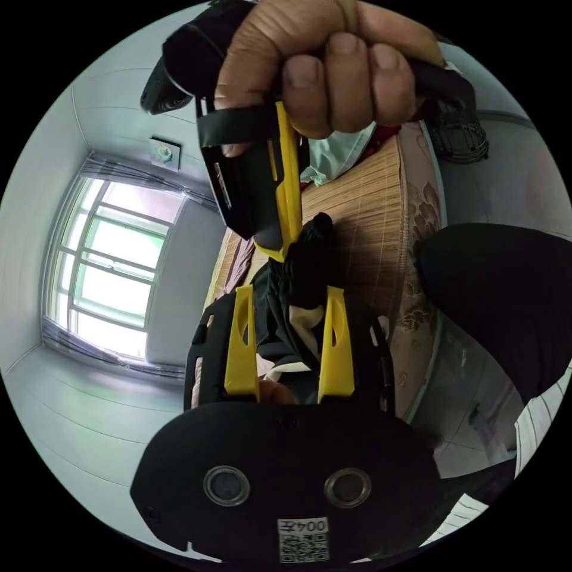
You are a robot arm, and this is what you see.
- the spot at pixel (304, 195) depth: 59.2 centimeters
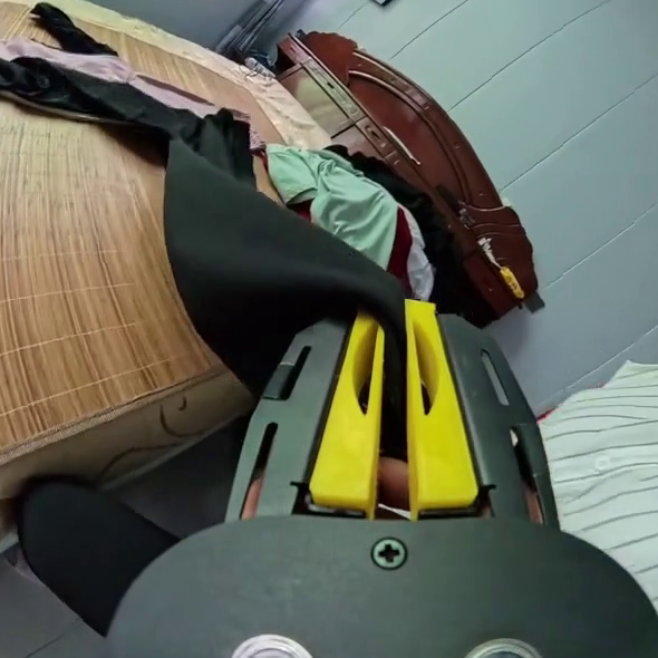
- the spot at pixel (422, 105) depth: 160.2 centimeters
